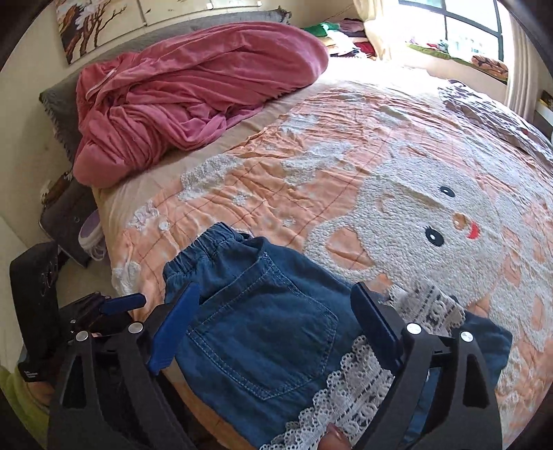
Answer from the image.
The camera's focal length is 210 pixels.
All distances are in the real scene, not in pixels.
dist the spot at pixel 401,348 to the spot at pixel 425,223?
Answer: 23.9 centimeters
Which is the far one, the spot at pixel 443,143 or the spot at pixel 434,268?
Answer: the spot at pixel 443,143
Estimate the real-world distance between the spot at pixel 320,50 and the spot at pixel 391,259.
Answer: 80.1 centimeters
What is the direct line distance between the spot at pixel 434,268 and the spot at pixel 178,75?
Answer: 73.2 centimeters
